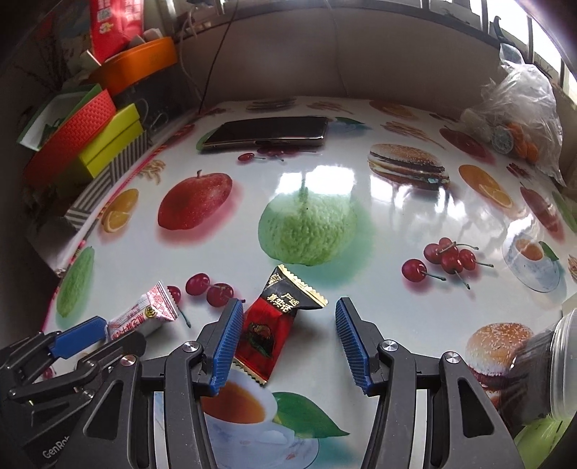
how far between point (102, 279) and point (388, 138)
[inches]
Approximately 14.0 inches.
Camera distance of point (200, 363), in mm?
The depth is 71 millimeters.
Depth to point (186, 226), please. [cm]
Around 18.2 centimeters.
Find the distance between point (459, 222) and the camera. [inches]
5.8 inches.
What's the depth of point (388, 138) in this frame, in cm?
The camera is 23.4 centimeters from point (388, 138).
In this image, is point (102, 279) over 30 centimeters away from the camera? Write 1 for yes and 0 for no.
0
